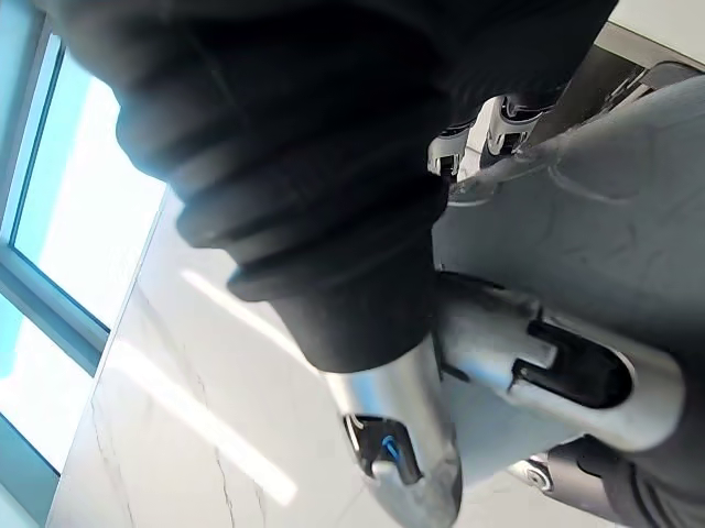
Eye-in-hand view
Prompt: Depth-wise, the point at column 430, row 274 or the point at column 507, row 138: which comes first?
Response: The point at column 430, row 274.

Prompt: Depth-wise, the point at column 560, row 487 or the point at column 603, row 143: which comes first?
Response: The point at column 603, row 143.

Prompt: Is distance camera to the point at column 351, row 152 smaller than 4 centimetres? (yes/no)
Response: No.

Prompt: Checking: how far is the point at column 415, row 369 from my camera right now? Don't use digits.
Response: Seven centimetres.

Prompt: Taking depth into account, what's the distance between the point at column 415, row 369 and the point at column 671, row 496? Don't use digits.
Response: Six centimetres.

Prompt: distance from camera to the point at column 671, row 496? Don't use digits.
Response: Seven centimetres.

